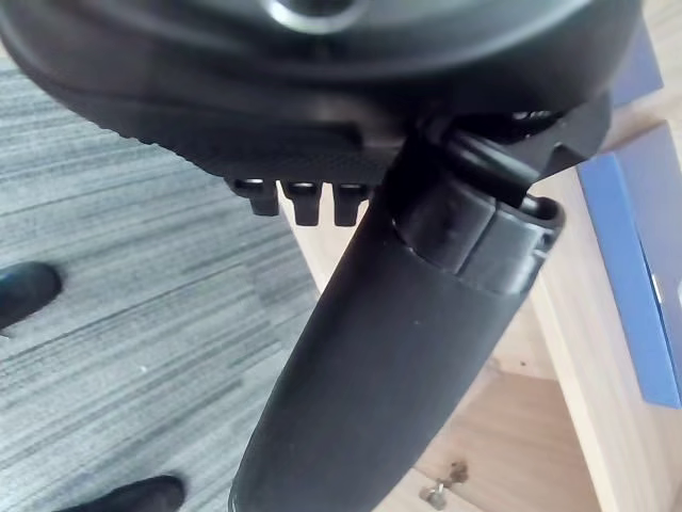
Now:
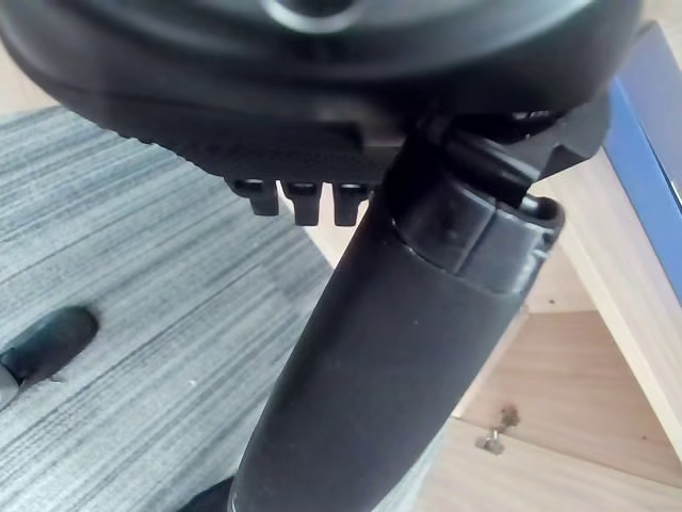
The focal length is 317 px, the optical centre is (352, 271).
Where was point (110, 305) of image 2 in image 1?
[79, 271]
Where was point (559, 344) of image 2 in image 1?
[521, 407]
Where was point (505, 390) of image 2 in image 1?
[461, 444]
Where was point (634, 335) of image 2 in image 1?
[591, 417]
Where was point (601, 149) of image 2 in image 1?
[592, 229]
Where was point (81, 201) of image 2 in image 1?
[78, 160]
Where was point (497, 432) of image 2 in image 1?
[443, 486]
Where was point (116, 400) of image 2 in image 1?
[59, 370]
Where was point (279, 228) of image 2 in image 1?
[271, 233]
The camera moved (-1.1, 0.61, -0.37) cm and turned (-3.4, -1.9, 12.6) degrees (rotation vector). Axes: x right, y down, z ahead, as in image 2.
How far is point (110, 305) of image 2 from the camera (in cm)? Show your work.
In image 1: (79, 271)
Lens distortion: small
Corrected for the turn = (79, 271) rotated by (3.4, 1.9, -12.6) degrees = (102, 309)
Disparity in x = 102 − 110 = -8 px, too small to triangulate
Depth ≈ 51.2 cm
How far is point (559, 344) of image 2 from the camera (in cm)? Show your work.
In image 1: (521, 407)
Lens distortion: small
Corrected for the turn = (521, 407) rotated by (3.4, 1.9, -12.6) degrees = (555, 347)
Disparity in x = 555 − 559 = -4 px, too small to triangulate
Depth ≈ 66.5 cm
